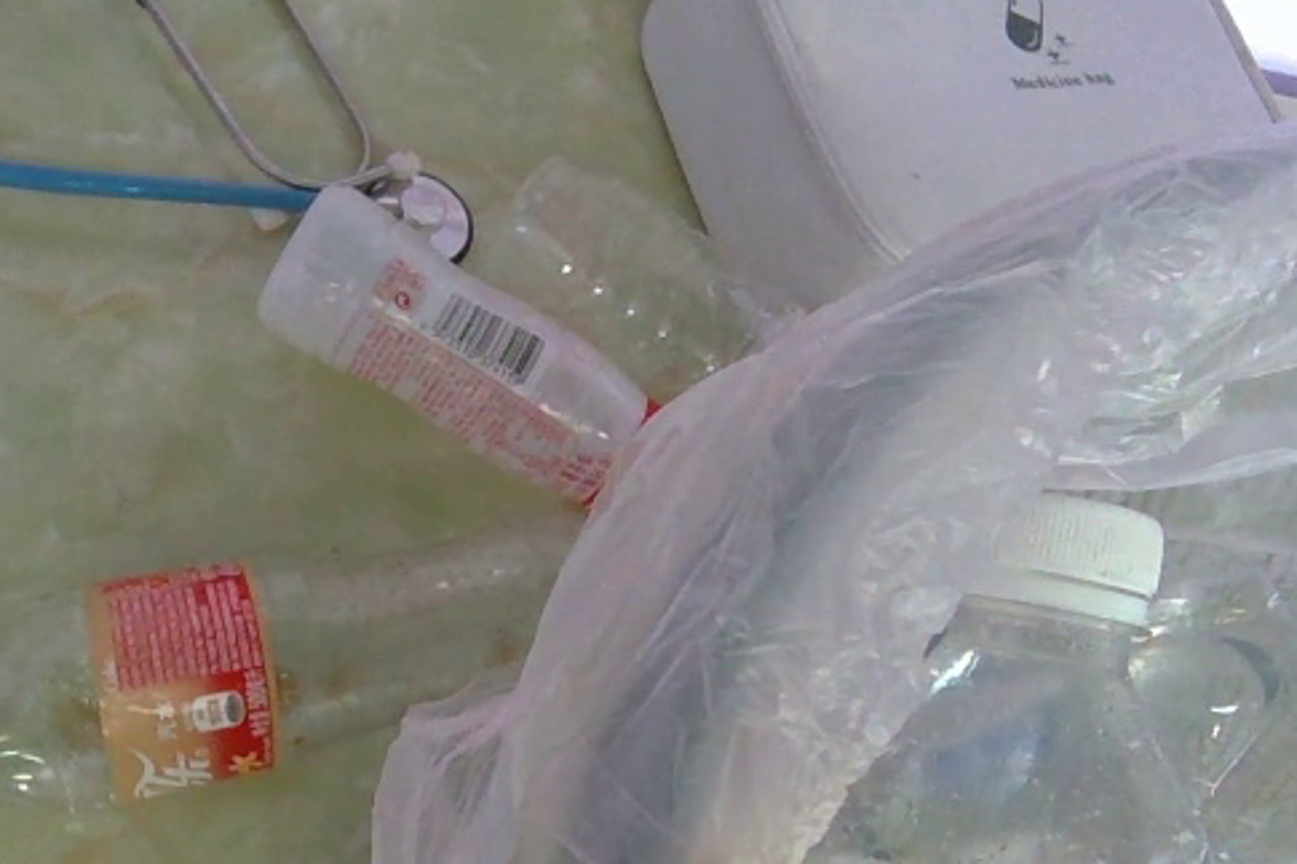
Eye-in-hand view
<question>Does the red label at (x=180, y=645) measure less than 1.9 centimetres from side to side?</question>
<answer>No.</answer>
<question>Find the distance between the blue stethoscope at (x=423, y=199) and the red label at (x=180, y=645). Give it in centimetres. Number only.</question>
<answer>21.7</answer>
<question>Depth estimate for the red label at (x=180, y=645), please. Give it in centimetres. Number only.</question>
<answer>28.3</answer>
